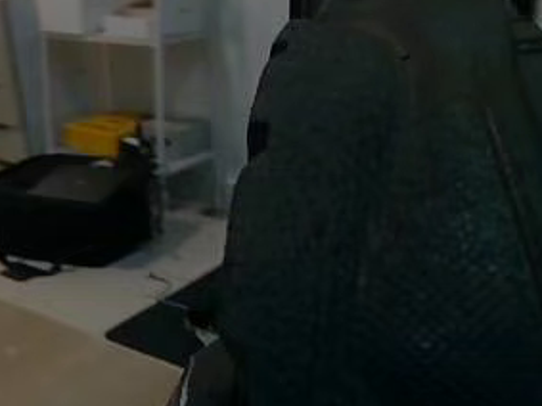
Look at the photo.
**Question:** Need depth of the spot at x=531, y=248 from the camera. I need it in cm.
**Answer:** 6.2 cm

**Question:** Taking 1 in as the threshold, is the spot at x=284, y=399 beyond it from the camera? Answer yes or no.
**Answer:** Yes

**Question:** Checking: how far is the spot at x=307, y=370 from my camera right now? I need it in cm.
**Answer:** 6.2 cm

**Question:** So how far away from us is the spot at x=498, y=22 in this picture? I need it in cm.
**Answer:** 8.8 cm

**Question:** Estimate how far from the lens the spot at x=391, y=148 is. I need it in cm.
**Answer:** 6.9 cm

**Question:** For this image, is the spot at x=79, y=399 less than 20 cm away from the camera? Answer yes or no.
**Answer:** No

